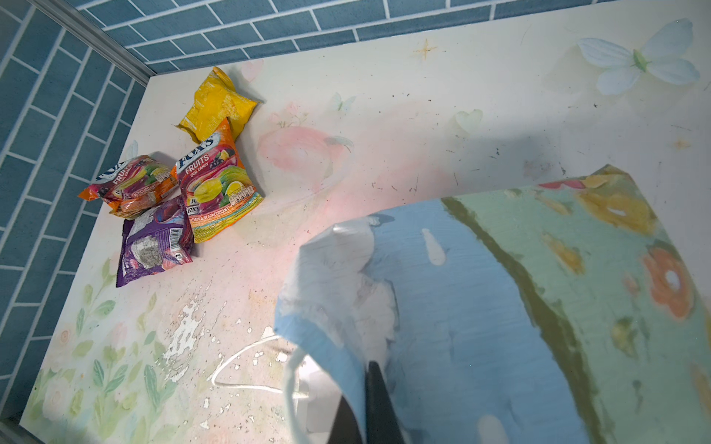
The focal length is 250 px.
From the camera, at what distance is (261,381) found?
0.331m

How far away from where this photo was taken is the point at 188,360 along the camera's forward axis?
37.3 centimetres

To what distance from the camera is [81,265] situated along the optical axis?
503 mm

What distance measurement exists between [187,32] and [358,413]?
2.237 feet

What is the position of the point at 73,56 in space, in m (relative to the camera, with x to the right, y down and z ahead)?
(-0.582, -0.335, 0.509)

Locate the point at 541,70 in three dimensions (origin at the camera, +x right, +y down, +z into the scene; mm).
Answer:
(233, -196, 324)

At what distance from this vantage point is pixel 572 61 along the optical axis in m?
0.315

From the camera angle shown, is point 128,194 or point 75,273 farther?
point 75,273

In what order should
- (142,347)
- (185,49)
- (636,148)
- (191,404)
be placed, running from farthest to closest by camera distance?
(185,49) > (142,347) > (191,404) > (636,148)

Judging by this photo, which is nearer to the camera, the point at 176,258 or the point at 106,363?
the point at 176,258

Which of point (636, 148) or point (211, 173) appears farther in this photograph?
point (211, 173)

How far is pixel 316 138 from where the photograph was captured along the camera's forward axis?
0.405 metres

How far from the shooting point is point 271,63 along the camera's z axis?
477 millimetres

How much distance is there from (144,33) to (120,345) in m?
0.567

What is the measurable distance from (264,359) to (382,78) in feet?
1.398

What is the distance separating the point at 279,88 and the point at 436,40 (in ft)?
0.903

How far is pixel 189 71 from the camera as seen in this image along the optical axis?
0.545 m

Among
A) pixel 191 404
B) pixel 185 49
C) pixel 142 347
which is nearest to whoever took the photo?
pixel 191 404

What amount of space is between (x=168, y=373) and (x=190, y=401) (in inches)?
2.34

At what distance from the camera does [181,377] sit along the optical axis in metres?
0.370

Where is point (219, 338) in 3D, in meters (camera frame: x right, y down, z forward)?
(-0.209, 0.146, 0.367)

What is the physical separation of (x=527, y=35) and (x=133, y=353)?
745mm

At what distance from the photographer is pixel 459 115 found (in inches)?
13.44
